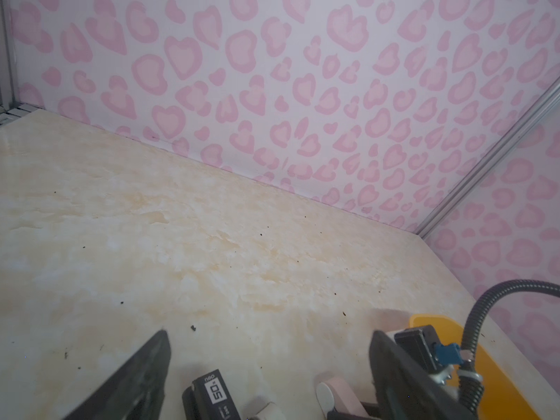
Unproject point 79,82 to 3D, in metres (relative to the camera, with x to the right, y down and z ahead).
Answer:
(-0.410, -0.245, 0.457)

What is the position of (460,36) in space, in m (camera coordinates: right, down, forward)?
(0.415, -0.375, 0.566)

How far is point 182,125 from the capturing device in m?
0.544

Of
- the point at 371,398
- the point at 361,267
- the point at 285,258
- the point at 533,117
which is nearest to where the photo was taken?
the point at 371,398

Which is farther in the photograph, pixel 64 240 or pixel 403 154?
pixel 403 154

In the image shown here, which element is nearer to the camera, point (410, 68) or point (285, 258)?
point (285, 258)

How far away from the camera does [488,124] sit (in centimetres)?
71.1

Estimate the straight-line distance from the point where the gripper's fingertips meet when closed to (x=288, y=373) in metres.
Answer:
0.237

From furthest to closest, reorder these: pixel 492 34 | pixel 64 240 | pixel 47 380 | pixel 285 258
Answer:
pixel 492 34 → pixel 285 258 → pixel 64 240 → pixel 47 380

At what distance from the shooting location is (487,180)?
2.552ft

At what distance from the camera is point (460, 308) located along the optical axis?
0.608 meters

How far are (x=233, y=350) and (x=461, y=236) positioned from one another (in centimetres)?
84.4

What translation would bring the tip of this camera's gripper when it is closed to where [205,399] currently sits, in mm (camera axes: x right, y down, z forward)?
(-58, 101, 104)

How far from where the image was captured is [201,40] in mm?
464

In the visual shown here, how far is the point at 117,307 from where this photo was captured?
251mm

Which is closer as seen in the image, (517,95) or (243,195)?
(243,195)

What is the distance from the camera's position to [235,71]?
1.667 feet

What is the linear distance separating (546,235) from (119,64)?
3.538 ft

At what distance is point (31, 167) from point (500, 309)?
1089 mm

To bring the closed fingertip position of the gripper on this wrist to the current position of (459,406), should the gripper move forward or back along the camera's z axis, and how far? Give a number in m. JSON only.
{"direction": "back", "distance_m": 0.032}

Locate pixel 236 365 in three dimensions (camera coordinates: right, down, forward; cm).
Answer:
(-5.1, 16.6, 26.5)

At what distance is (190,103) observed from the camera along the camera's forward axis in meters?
0.522

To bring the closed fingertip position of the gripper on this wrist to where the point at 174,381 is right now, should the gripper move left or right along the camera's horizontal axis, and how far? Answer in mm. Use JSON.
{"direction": "left", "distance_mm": 99}

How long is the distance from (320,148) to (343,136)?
68 mm

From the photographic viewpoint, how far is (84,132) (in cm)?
44.6

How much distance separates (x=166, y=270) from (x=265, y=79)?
1.414 ft

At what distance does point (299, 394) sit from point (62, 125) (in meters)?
0.589
